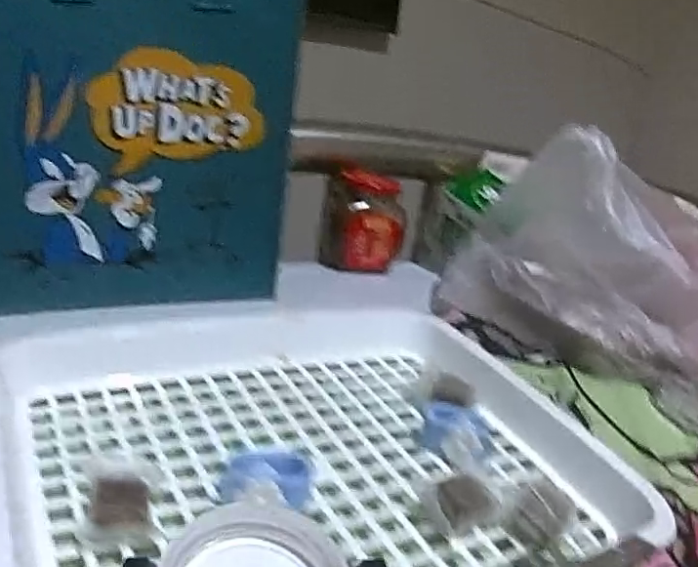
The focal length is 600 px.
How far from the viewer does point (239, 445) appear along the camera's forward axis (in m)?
0.296

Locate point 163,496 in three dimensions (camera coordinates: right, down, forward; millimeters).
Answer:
(-83, 95, 249)

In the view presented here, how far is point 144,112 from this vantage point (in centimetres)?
44.9

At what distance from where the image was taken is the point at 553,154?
1.642 ft

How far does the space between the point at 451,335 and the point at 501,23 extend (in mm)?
1896

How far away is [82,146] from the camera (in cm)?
43.0

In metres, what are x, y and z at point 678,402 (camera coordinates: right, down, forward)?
(0.282, 0.083, 0.446)

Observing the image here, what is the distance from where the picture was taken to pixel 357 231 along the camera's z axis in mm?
617

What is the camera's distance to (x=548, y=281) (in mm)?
524

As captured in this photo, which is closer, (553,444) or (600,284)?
(553,444)

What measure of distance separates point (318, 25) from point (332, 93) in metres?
0.216

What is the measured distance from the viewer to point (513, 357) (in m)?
0.496

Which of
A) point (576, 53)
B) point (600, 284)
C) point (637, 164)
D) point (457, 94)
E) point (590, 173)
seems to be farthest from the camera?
point (637, 164)

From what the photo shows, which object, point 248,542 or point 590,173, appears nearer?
point 248,542

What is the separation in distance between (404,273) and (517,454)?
1.163 ft

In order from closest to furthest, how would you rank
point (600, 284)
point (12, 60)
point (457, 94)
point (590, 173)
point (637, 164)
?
point (12, 60), point (590, 173), point (600, 284), point (457, 94), point (637, 164)

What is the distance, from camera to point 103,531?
0.681 feet

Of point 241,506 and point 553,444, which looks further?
point 553,444

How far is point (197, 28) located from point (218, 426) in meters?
0.322

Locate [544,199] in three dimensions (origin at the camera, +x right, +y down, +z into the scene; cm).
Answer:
(17.7, -8.1, 52.4)

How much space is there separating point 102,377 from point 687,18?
2849 mm

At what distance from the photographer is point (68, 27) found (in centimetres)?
39.4

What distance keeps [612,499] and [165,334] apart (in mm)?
279
